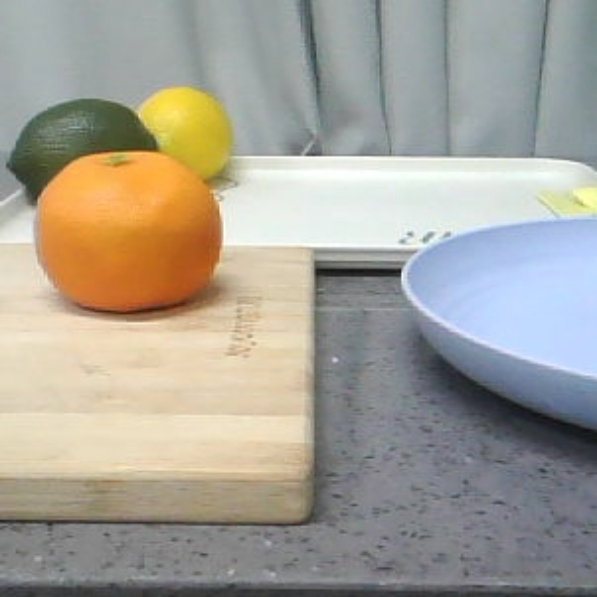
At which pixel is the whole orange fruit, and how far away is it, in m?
(117, 232), 0.356 m
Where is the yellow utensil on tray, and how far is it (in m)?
(584, 200), 0.604 m
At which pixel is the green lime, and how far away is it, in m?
(60, 133), 0.585 m
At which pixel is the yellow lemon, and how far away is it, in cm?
(188, 125), 64.1 cm
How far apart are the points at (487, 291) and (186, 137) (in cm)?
29.4
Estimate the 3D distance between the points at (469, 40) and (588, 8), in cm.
9.8
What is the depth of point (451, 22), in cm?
79.7
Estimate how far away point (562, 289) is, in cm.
44.6
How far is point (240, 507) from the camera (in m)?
0.27
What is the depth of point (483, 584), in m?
0.24
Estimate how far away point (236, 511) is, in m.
0.27
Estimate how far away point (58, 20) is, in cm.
80.1
